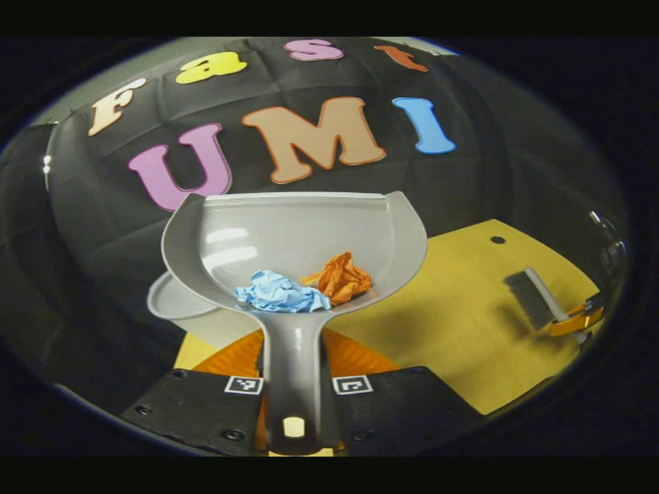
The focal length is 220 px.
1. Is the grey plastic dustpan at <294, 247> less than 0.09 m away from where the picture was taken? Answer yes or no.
No.
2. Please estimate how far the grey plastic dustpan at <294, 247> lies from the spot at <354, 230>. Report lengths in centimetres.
About 5.5 cm.
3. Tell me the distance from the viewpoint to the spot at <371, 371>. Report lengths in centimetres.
I'd say 9.0 cm.
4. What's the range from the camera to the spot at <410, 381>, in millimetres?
It's roughly 70 mm from the lens.
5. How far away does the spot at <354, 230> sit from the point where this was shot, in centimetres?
18.9 cm.
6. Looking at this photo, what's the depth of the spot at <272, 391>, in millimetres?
It's roughly 85 mm from the lens.
